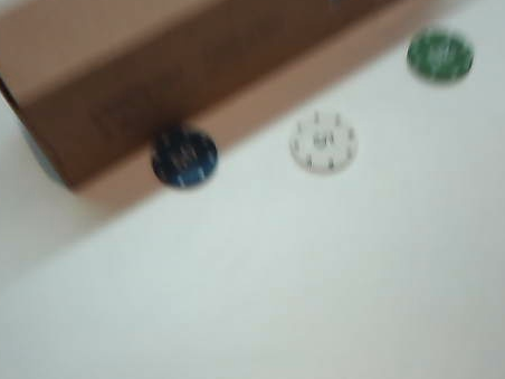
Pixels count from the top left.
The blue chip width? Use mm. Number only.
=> 37
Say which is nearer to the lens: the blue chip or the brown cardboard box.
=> brown cardboard box
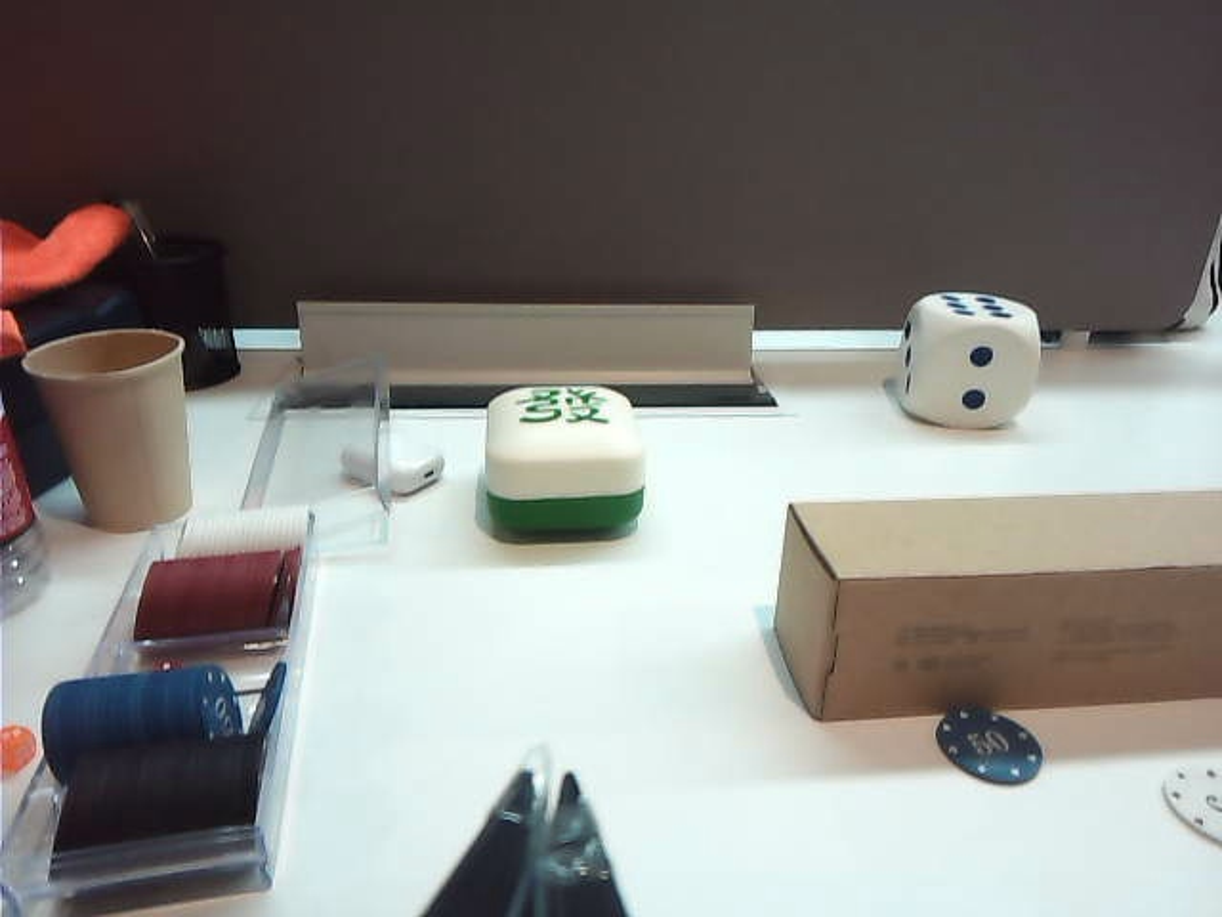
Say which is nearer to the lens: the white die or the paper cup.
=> paper cup
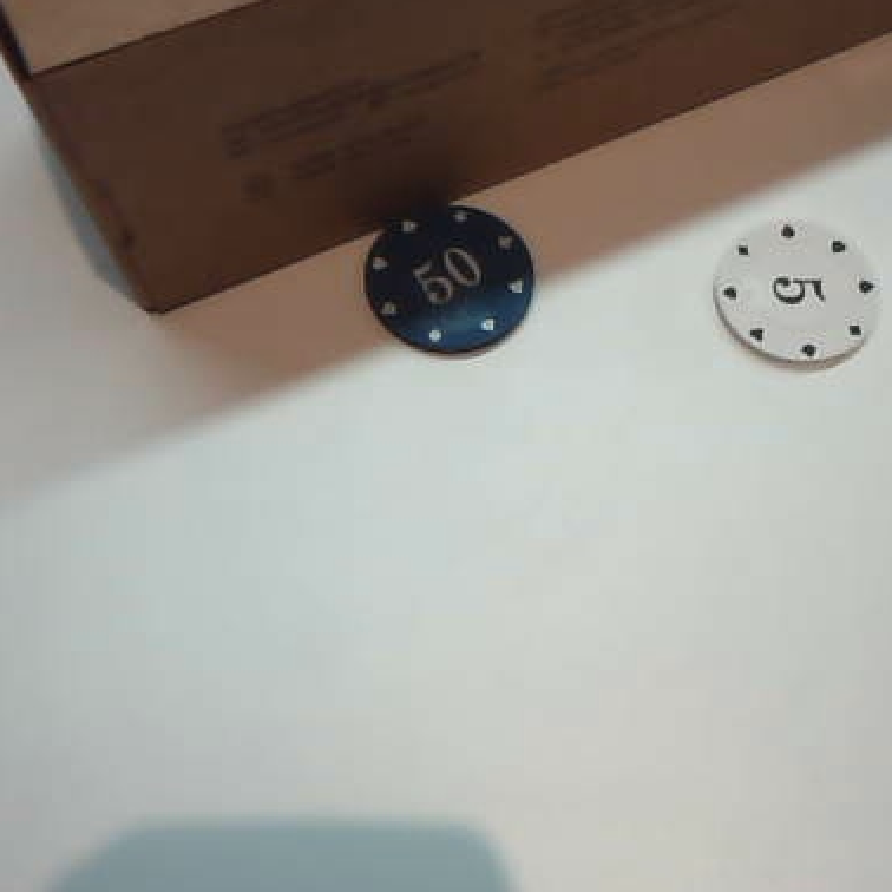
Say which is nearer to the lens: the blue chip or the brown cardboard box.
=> brown cardboard box
